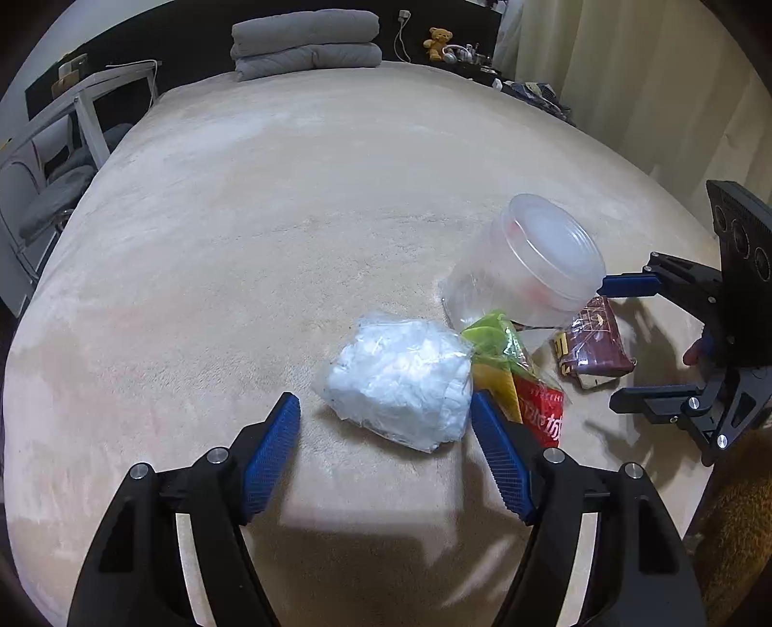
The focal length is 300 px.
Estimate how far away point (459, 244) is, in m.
0.205
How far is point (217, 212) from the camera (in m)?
0.197
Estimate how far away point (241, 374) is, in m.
0.132
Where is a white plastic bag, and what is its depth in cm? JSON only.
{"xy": [400, 382], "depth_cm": 10.2}
